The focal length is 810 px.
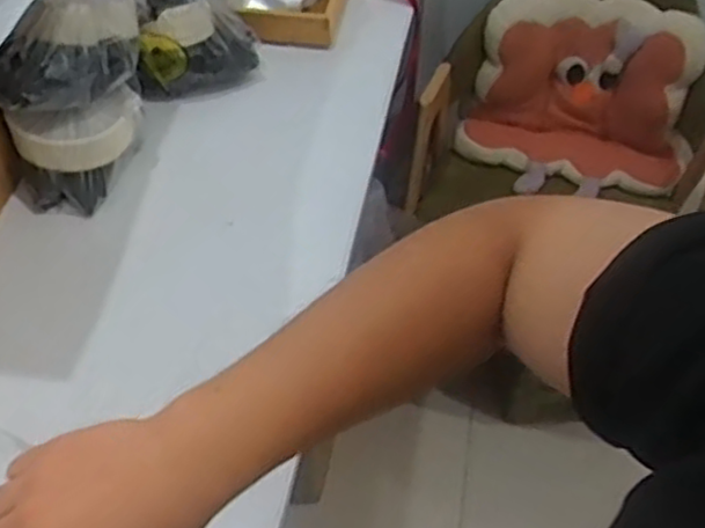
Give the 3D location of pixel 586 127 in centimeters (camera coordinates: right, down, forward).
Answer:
(44.3, -25.8, 153.0)

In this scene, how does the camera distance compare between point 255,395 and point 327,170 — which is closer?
point 255,395

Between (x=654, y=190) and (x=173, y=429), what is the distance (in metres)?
1.299

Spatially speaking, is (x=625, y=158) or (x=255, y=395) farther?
(x=625, y=158)

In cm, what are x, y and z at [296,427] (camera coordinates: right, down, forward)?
(-2.6, 7.6, 37.6)

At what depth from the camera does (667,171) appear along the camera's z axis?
1518 millimetres

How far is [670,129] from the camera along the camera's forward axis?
4.791 feet

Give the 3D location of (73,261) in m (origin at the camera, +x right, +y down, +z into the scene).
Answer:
(-0.299, -0.003, 0.862)

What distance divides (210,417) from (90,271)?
53.2 centimetres

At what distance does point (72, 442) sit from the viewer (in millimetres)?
395

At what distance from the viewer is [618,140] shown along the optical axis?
5.007 ft

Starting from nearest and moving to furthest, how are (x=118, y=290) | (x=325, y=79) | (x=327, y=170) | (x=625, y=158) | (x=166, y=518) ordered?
(x=166, y=518)
(x=118, y=290)
(x=327, y=170)
(x=325, y=79)
(x=625, y=158)

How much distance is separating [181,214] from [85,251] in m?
0.110

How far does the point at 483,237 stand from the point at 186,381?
1.583 feet

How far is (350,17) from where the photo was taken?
117.9 centimetres

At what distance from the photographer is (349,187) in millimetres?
922

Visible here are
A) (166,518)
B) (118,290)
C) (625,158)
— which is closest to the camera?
(166,518)

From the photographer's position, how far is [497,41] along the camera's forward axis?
1.407m

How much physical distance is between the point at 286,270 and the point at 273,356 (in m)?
0.497

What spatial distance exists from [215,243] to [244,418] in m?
0.534

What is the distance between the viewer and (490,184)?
1.753m

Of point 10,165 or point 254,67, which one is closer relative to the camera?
point 10,165

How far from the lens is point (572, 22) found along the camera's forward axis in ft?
4.509
